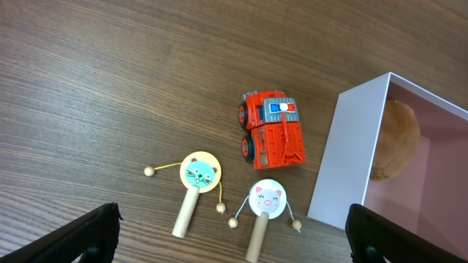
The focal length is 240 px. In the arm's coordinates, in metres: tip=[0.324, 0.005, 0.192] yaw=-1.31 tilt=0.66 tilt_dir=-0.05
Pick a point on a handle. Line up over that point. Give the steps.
Handle: at (187, 207)
Where the gripper would land: (194, 187)
Error right in the image ≈ -0.007 m
Error up in the image ≈ -0.024 m
Image right, in the arm's axes = (cos(yaw), sin(yaw)) = (cos(-1.31), sin(-1.31)) = (0.258, -0.966)
Image up, in the arm's axes = (-sin(yaw), cos(yaw)) = (0.966, 0.258)
Move = error right · image right + error up · image up = -0.007 · (0.258, -0.966) + (-0.024) · (0.966, 0.258) = (-0.025, 0.001) m
New position = tip + move = (0.324, 0.005) + (-0.025, 0.001) = (0.299, 0.006) m
Distance to move = √((-0.025)² + 0.001²) = 0.025 m
Lined up before the move (within 0.02 m)? 0.025 ≥ 0.02, so no
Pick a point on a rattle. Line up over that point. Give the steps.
Rattle: at (200, 167)
Where the gripper would land: (194, 187)
Error right in the image ≈ 0.007 m
Error up in the image ≈ 0.023 m
Image right, in the arm's axes = (cos(yaw), sin(yaw)) = (cos(-1.31), sin(-1.31)) = (0.258, -0.966)
Image up, in the arm's axes = (-sin(yaw), cos(yaw)) = (0.966, 0.258)
Move = error right · image right + error up · image up = 0.007 · (0.258, -0.966) + 0.023 · (0.966, 0.258) = (0.024, -0.001) m
New position = tip + move = (0.324, 0.005) + (0.024, -0.001) = (0.348, 0.004) m
Distance to move = √(0.024² + (-0.001)²) = 0.024 m
Lined up before the move (within 0.02 m)? 0.024 ≥ 0.02, so no
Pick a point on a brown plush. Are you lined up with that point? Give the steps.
Brown plush: at (398, 135)
Where the gripper would land: (194, 187)
Error right in the image ≈ 0.227 m
Error up in the image ≈ 0.062 m
Image right, in the arm's axes = (cos(yaw), sin(yaw)) = (cos(-1.31), sin(-1.31)) = (0.258, -0.966)
Image up, in the arm's axes = (-sin(yaw), cos(yaw)) = (0.966, 0.258)
Move = error right · image right + error up · image up = 0.227 · (0.258, -0.966) + 0.062 · (0.966, 0.258) = (0.118, -0.203) m
New position = tip + move = (0.324, 0.005) + (0.118, -0.203) = (0.442, -0.198) m
Distance to move = √(0.118² + (-0.203)²) = 0.235 m
Lined up (within 0.02 m)? 0.235 ≥ 0.02, so no
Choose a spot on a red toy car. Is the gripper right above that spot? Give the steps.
Red toy car: at (268, 115)
Where the gripper would land: (194, 187)
Error right in the image ≈ 0.073 m
Error up in the image ≈ 0.079 m
Image right, in the arm's axes = (cos(yaw), sin(yaw)) = (cos(-1.31), sin(-1.31)) = (0.258, -0.966)
Image up, in the arm's axes = (-sin(yaw), cos(yaw)) = (0.966, 0.258)
Move = error right · image right + error up · image up = 0.073 · (0.258, -0.966) + 0.079 · (0.966, 0.258) = (0.095, -0.050) m
New position = tip + move = (0.324, 0.005) + (0.095, -0.050) = (0.419, -0.045) m
Distance to move = √(0.095² + (-0.050)²) = 0.107 m
Lined up (within 0.02 m)? 0.107 ≥ 0.02, so no
